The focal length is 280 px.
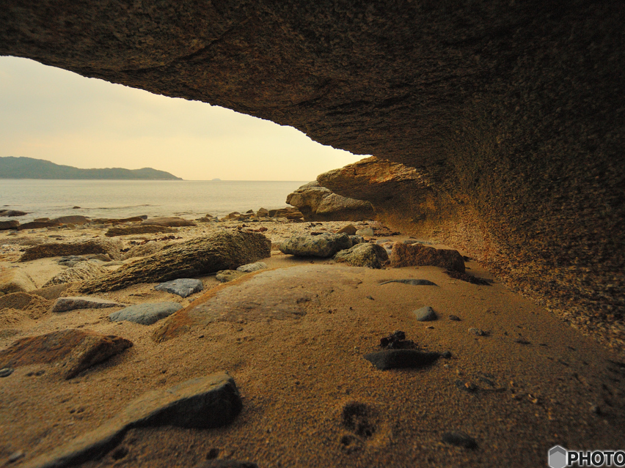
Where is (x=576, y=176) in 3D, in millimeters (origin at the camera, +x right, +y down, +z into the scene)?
(1641, -359, 1817)

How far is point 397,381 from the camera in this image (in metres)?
1.45

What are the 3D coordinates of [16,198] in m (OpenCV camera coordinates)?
(-27.39, -3.25, 24.68)

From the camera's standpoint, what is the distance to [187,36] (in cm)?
153

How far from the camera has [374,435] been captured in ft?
3.86

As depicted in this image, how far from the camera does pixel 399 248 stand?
3.73 meters

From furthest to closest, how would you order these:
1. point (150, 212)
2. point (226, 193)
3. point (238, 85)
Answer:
point (226, 193) > point (150, 212) > point (238, 85)

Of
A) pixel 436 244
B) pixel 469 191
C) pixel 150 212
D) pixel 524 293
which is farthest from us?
pixel 150 212

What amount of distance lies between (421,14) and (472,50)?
530mm

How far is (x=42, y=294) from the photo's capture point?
2.86 m

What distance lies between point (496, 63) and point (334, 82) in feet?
3.45

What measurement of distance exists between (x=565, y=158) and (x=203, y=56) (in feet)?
7.77

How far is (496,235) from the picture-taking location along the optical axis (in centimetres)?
285

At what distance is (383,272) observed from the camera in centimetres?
319

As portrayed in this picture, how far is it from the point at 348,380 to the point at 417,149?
286 centimetres

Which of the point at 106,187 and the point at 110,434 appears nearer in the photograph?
the point at 110,434

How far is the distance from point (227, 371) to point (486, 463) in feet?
3.93

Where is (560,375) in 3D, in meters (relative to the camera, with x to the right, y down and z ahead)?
(1.26, 0.72, 1.50)

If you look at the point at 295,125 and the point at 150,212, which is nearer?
the point at 295,125

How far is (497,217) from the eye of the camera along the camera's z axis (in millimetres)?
2737

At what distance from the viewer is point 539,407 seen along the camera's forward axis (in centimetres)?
130

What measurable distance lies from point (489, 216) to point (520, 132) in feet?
3.46

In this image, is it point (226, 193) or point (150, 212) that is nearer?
point (150, 212)
